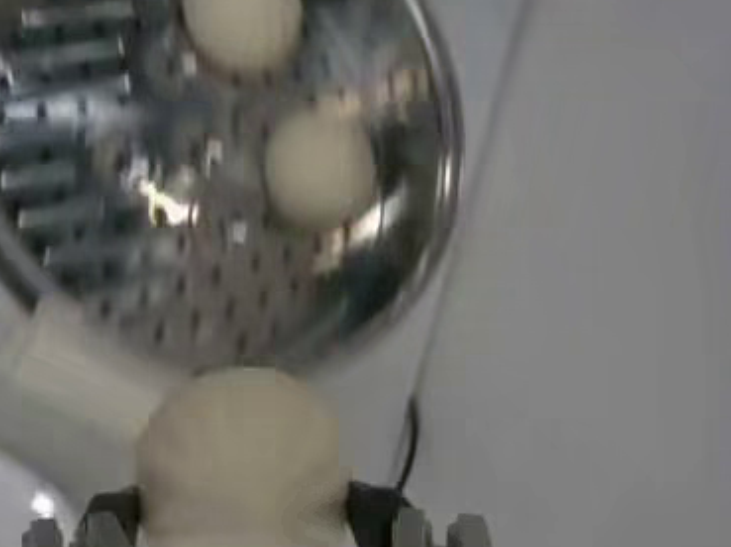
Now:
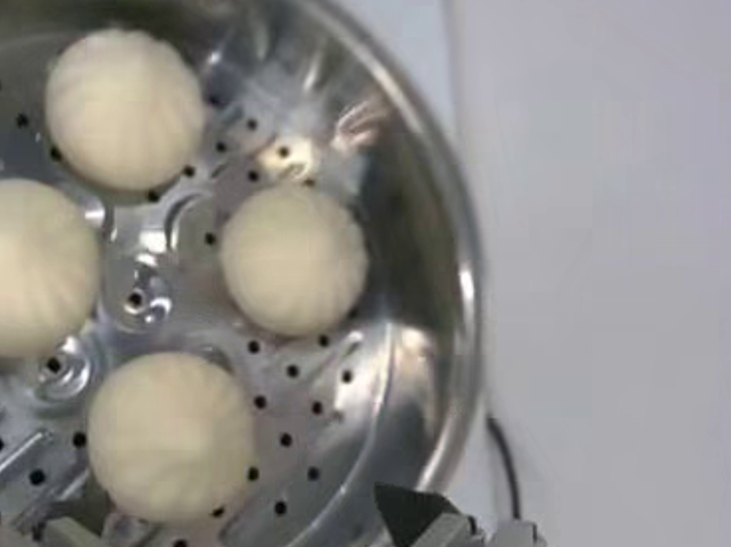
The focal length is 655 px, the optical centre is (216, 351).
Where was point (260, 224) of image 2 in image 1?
[308, 132]
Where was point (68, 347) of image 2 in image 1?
[136, 160]
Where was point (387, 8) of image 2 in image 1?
[455, 56]
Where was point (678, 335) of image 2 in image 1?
[581, 406]
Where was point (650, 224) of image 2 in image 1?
[593, 312]
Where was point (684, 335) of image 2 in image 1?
[585, 408]
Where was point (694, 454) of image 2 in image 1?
[557, 501]
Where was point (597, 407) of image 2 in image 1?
[497, 431]
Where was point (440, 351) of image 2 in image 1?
[400, 273]
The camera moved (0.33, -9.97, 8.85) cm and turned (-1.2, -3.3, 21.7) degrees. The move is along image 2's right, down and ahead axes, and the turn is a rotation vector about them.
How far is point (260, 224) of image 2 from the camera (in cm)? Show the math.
Match in image 1: (308, 132)
Lens distortion: small
Without the rotation = (308, 132) rotated by (1.2, 3.3, -21.7) degrees = (255, 90)
Parallax in y = 90 - 224 = -134 px
Pixels from centre = 90 - 351 = -261 px
Depth = (focal length * move down - pixels from centre * move ahead) / parallax = (655 * (-9.97) - (-261) * 8.85) / (-134) = (-6530.35 - (-2309.85)) / (-134) = -4220.5 / (-134) = 31.5 cm
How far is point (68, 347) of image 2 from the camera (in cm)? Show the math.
Match in image 1: (136, 160)
Lens distortion: small
Without the rotation = (136, 160) rotated by (1.2, 3.3, -21.7) degrees = (106, 183)
Parallax in y = 183 - 347 = -164 px
Pixels from centre = 183 - 351 = -168 px
Depth = (focal length * move down - pixels from centre * move ahead) / parallax = (655 * (-9.97) - (-168) * 8.85) / (-164) = (-6530.35 - (-1486.8)) / (-164) = -5043.55 / (-164) = 30.8 cm
